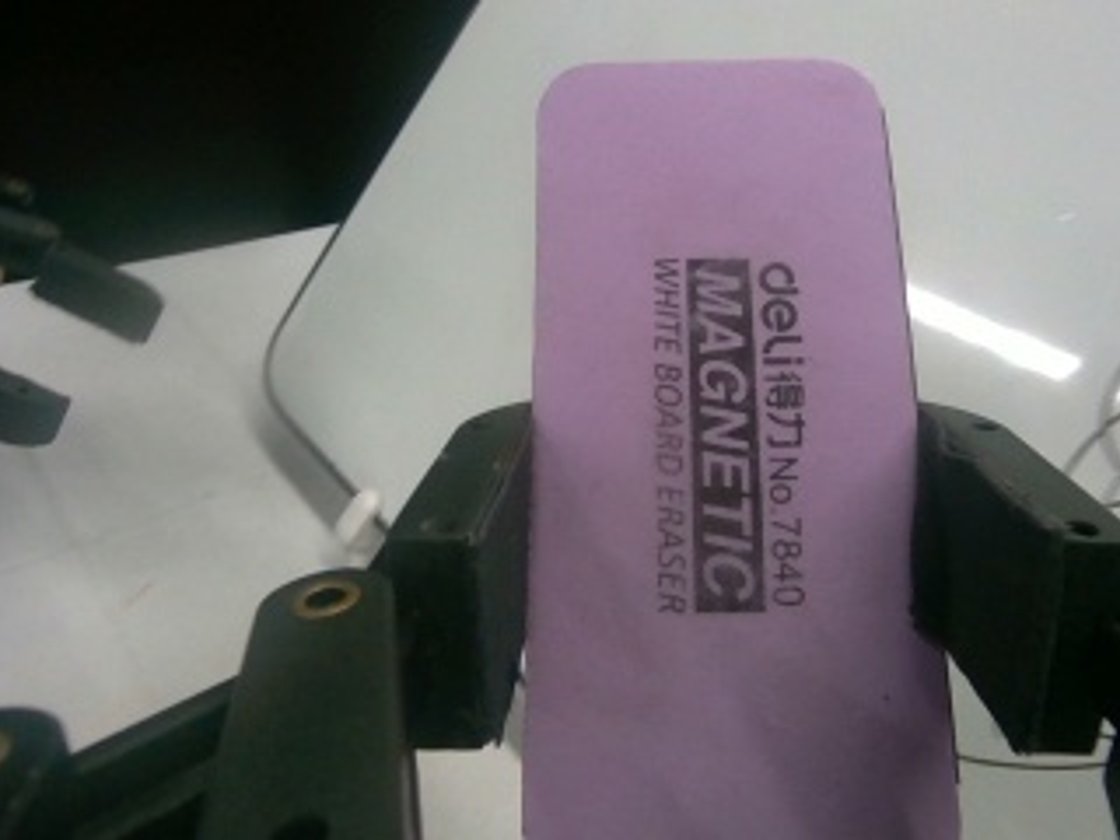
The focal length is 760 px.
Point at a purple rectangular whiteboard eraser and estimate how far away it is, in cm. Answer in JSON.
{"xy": [736, 719], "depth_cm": 8.6}
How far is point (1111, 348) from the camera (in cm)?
18.8
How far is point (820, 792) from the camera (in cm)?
8.5
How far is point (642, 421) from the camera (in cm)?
9.3
